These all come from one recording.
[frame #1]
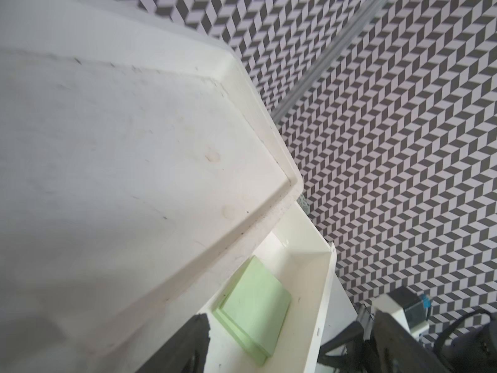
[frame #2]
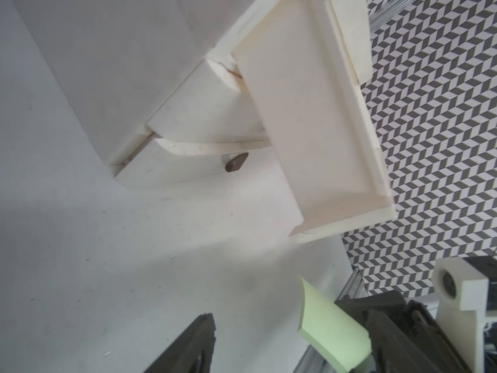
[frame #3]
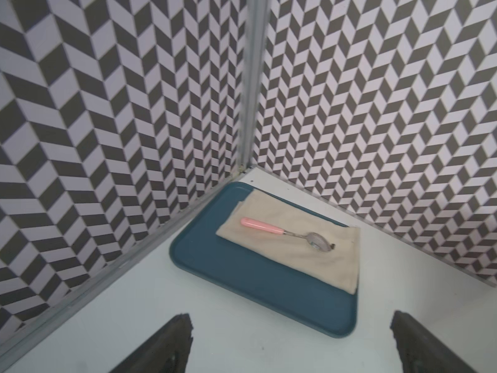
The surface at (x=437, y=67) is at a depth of 31.9 cm.
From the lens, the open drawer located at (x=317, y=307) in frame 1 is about 22.3 cm away.
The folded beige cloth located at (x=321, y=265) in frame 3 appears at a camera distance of 35.5 cm.
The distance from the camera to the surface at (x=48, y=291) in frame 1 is 11.2 cm.
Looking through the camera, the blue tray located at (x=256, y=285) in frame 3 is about 33.3 cm away.
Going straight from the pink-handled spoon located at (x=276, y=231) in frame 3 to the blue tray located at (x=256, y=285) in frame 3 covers 11.0 cm.
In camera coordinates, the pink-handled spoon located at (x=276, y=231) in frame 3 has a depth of 41.1 cm.
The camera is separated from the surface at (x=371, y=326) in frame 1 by 29.4 cm.
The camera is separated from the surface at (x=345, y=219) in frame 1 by 67.5 cm.
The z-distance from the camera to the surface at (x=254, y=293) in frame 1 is 24.3 cm.
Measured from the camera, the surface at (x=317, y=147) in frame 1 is 71.2 cm away.
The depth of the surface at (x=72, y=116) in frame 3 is 26.6 cm.
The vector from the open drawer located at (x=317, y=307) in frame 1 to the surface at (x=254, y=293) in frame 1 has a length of 7.4 cm.
